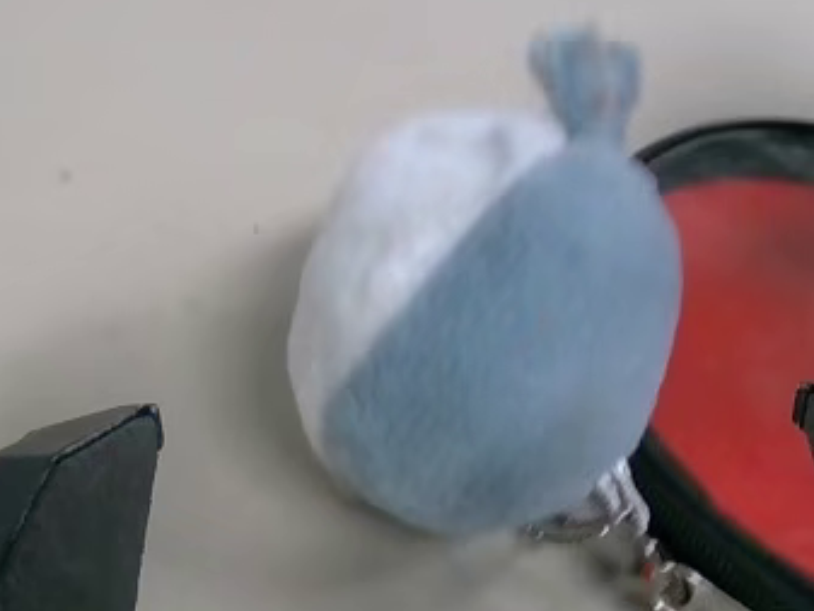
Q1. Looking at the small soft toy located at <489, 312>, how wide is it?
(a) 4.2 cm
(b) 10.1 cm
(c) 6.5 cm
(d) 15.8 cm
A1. c

